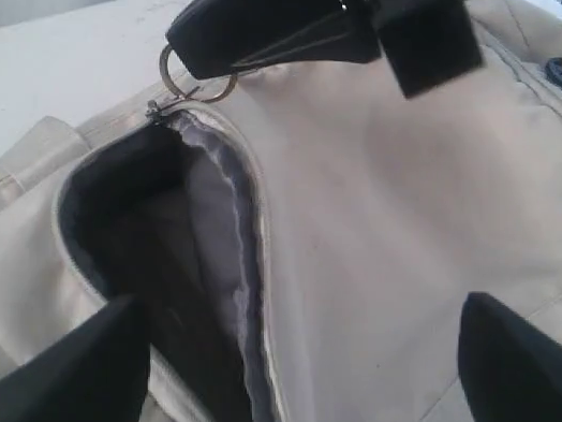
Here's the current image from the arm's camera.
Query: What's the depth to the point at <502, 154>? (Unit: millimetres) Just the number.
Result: 342
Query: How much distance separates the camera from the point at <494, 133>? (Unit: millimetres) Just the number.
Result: 346
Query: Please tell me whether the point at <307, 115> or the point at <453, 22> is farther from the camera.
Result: point at <307, 115>
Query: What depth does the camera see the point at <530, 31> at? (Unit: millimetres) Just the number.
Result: 372
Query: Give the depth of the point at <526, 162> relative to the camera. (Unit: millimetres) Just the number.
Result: 335
